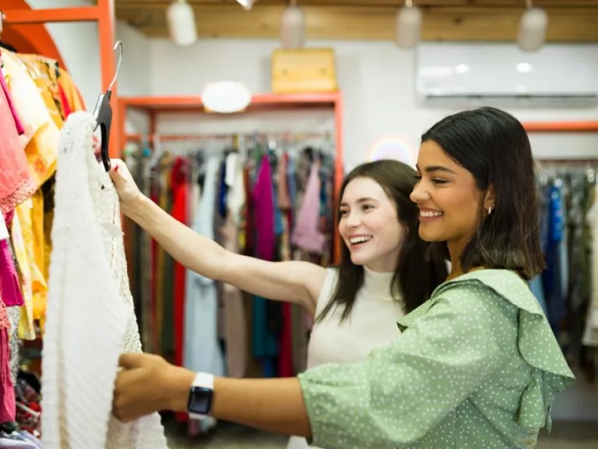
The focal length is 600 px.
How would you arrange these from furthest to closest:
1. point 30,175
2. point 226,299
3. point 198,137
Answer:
point 198,137, point 226,299, point 30,175

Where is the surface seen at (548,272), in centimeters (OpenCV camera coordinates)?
(132, 25, 317)

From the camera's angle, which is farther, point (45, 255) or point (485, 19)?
point (485, 19)

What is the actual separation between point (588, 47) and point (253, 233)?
243 centimetres

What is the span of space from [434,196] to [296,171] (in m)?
2.05

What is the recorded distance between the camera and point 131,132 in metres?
3.45

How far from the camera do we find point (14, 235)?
4.84 feet

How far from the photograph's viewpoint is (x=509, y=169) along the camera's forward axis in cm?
108

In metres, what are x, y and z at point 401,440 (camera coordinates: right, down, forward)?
(0.15, 0.31, 0.86)

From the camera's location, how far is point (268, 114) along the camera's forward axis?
372 cm

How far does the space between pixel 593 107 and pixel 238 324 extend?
8.50ft

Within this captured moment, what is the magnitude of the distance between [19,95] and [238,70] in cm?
240

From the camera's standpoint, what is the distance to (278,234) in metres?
3.05

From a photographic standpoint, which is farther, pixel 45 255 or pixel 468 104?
pixel 468 104

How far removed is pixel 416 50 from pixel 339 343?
257cm

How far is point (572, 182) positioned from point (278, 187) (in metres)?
1.65

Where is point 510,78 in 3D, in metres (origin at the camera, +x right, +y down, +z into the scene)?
(1.31, -0.90, 3.71)

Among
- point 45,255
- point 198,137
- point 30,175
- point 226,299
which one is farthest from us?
point 198,137

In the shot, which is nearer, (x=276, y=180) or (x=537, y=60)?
(x=276, y=180)

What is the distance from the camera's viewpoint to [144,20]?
3404 mm

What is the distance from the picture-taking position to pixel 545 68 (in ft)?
12.2

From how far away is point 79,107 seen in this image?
1.81m

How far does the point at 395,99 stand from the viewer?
3771 mm
